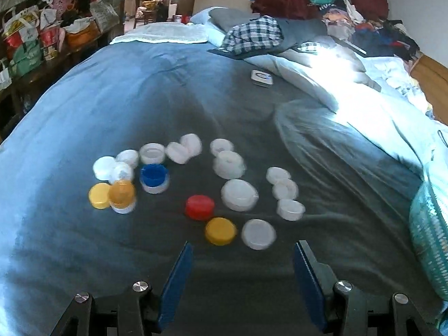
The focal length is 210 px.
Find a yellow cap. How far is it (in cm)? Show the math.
Location: (220, 230)
Endpoints: (206, 224), (234, 238)
Size in pixels = √((234 − 206)² + (238 − 224)²) = 31 px
Real size ≈ 3.1 cm
Distance = focal length × real size ÷ size in pixels = 210 × 3.1 ÷ 31 = 21.0 cm
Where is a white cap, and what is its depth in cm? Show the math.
Location: (258, 233)
Endpoints: (246, 222), (269, 246)
Size in pixels = √((269 − 246)² + (246 − 222)²) = 33 px
Real size ≈ 3.5 cm
Distance = focal length × real size ÷ size in pixels = 210 × 3.5 ÷ 33 = 22.3 cm
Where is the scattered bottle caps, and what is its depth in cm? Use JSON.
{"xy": [200, 207], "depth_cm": 21.3}
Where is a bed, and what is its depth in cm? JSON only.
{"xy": [69, 115], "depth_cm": 26.7}
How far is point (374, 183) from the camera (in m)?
0.368
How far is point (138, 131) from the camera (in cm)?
28.0
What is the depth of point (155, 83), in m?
0.384
